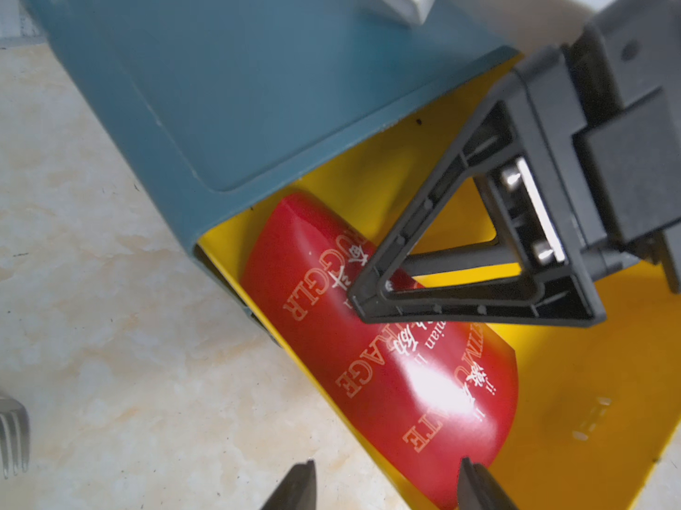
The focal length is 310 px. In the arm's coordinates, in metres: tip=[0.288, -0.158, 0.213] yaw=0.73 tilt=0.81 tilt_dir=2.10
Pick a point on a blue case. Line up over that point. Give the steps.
Blue case: pixel (283, 97)
Spot straight below the gripper: (334, 428)
Offset right in the image ≈ -0.036 m
Offset up in the image ≈ 0.111 m
Image right, in the arm's axes = (cos(yaw), sin(yaw)) = (cos(0.73), sin(0.73)) = (0.745, 0.667)
Image up, in the arm's axes = (-sin(yaw), cos(yaw)) = (-0.667, 0.745)
Move = offset right × image right + offset up × image up = -0.036 × (0.745, 0.667) + 0.111 × (-0.667, 0.745) = (-0.101, 0.059) m
New position = tip + move = (0.288, -0.158) + (-0.101, 0.059) = (0.187, -0.099) m
Length of the move = √((-0.101)² + 0.059²) = 0.117 m
Lined up already (within 0.02 m)? 0.117 ≥ 0.02, so no
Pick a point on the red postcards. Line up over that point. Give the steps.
Red postcards: pixel (356, 377)
Spot straight below the gripper: (334, 428)
Offset right in the image ≈ -0.002 m
Offset up in the image ≈ 0.029 m
Image right, in the arm's axes = (cos(yaw), sin(yaw)) = (cos(0.73), sin(0.73)) = (0.745, 0.667)
Image up, in the arm's axes = (-sin(yaw), cos(yaw)) = (-0.667, 0.745)
Move = offset right × image right + offset up × image up = -0.002 × (0.745, 0.667) + 0.029 × (-0.667, 0.745) = (-0.021, 0.020) m
New position = tip + move = (0.288, -0.158) + (-0.021, 0.020) = (0.267, -0.138) m
Length of the move = √((-0.021)² + 0.020²) = 0.029 m
Lined up already (within 0.02 m)? 0.029 ≥ 0.02, so no
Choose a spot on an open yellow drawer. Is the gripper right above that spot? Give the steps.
Open yellow drawer: pixel (646, 386)
Spot straight below the gripper: (334, 428)
Offset right in the image ≈ 0.133 m
Offset up in the image ≈ 0.026 m
Image right, in the arm's axes = (cos(yaw), sin(yaw)) = (cos(0.73), sin(0.73)) = (0.745, 0.667)
Image up, in the arm's axes = (-sin(yaw), cos(yaw)) = (-0.667, 0.745)
Move = offset right × image right + offset up × image up = 0.133 × (0.745, 0.667) + 0.026 × (-0.667, 0.745) = (0.082, 0.108) m
New position = tip + move = (0.288, -0.158) + (0.082, 0.108) = (0.370, -0.050) m
Length of the move = √(0.082² + 0.108²) = 0.136 m
Lined up (within 0.02 m)? 0.136 ≥ 0.02, so no
